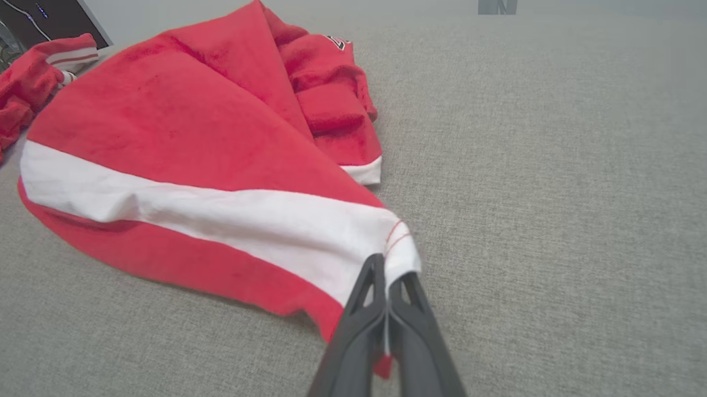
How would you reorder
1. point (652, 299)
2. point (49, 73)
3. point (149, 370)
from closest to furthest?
1. point (652, 299)
2. point (149, 370)
3. point (49, 73)

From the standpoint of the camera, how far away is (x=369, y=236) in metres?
0.12

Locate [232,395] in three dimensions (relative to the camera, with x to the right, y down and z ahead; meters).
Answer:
(-0.050, 0.081, 0.132)

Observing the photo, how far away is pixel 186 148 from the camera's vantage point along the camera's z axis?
0.609 ft

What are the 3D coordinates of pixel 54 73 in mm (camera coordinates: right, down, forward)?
(-318, -133, 383)

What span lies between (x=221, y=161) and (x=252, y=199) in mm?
38

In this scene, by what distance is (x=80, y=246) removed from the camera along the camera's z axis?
0.630 ft

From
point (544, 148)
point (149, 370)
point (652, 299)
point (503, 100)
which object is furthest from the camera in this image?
point (503, 100)

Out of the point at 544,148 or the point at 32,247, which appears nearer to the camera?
the point at 544,148

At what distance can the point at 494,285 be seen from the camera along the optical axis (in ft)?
0.43

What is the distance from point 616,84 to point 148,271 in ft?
0.99

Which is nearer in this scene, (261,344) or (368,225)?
(368,225)

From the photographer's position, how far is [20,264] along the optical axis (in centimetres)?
22.2

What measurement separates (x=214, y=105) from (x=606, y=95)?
0.24 metres

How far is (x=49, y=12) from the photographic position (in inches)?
51.32

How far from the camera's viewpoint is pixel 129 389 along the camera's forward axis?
148mm

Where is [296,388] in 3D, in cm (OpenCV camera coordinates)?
(-2.3, 7.5, 12.6)

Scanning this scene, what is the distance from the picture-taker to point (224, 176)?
171 mm

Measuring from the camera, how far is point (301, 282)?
5.43 inches

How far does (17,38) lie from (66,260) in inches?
62.50

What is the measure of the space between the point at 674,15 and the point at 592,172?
57.3 centimetres

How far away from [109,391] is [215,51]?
0.19 meters

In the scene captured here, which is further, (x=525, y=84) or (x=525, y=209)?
(x=525, y=84)
